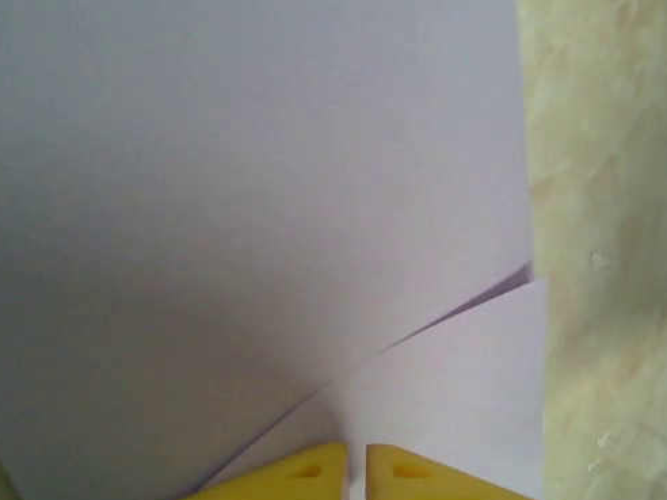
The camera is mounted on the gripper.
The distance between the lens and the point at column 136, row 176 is 6.4 centimetres.
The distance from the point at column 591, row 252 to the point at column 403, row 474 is 10.3 centimetres.
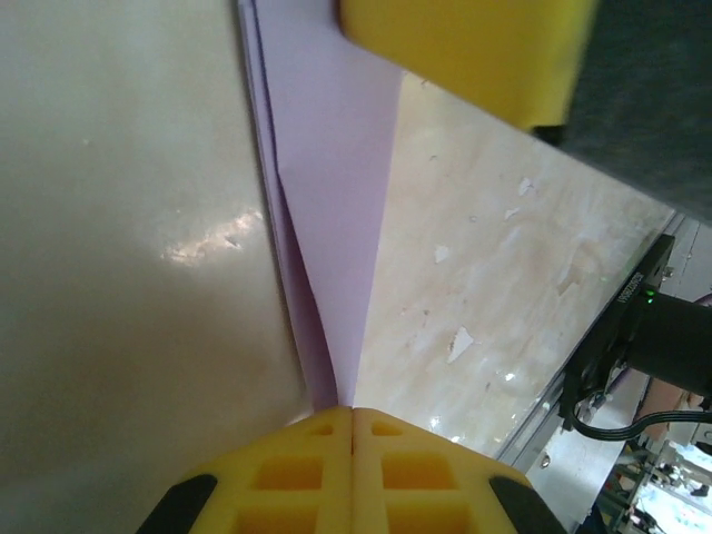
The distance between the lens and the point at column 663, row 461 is 317.7 centimetres.
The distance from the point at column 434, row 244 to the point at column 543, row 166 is 6.4 centimetres.
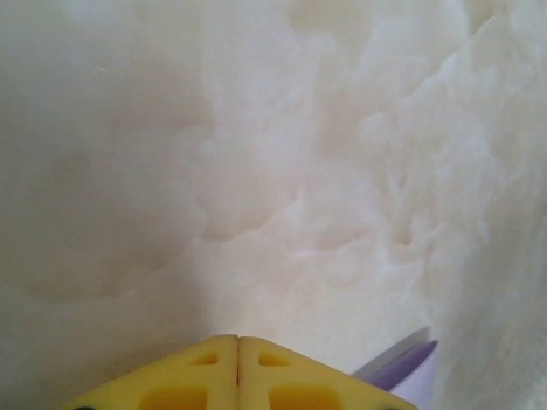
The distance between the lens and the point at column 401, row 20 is 13.0 centimetres.
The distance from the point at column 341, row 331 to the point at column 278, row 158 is 6.0 centimetres.
